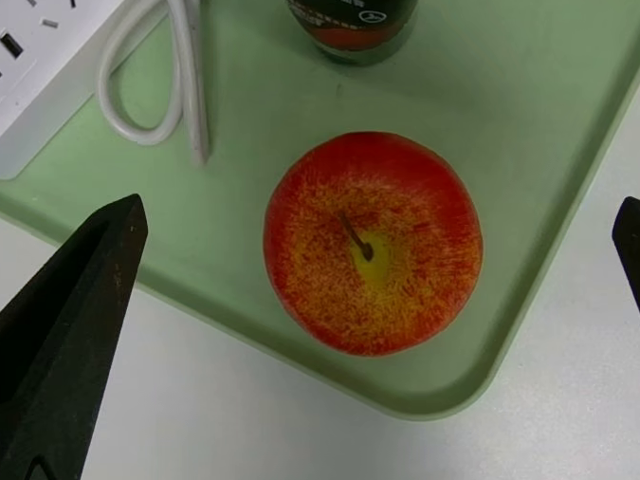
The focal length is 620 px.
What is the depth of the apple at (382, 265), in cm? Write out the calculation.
Real span: about 7.3 cm
Endpoints: (322, 144), (421, 342)
Span in pixels = sqrt((421 - 322)^2 + (342 - 144)^2) = 221 px
Depth = focal length * real span / span in pixels = 620 * 7.3 / 221 = 20.5 cm
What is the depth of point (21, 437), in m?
0.07
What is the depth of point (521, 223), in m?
0.26
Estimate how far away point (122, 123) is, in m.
0.27
